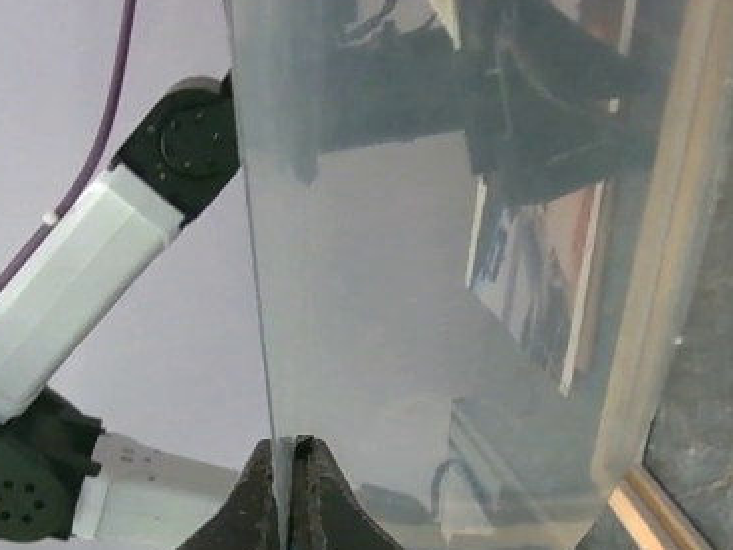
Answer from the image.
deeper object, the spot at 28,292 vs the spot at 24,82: The spot at 24,82
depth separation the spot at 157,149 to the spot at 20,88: 0.367 m
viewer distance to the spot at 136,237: 0.481 m
